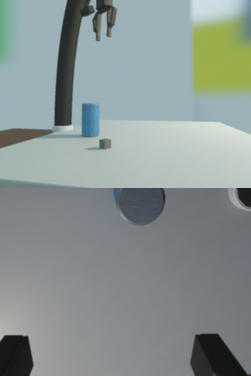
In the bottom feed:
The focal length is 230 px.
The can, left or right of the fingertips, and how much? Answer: Right 1.4 inches
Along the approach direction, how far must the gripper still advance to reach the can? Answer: 9.5 inches
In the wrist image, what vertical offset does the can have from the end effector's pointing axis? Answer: Up 1.0 inches
